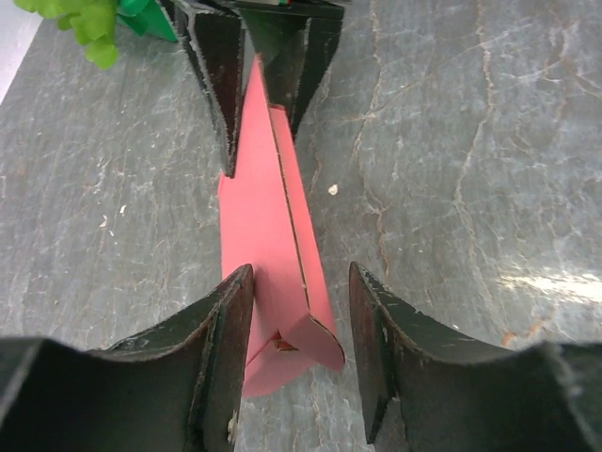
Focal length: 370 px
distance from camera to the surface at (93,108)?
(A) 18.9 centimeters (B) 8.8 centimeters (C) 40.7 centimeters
C
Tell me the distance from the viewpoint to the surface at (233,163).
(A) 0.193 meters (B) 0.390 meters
A
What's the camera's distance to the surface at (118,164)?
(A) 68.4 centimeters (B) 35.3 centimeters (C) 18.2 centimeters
B
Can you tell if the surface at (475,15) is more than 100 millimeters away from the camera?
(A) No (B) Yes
B
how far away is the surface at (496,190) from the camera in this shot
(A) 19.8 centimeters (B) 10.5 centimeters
A
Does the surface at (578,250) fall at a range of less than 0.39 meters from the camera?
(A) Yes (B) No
A
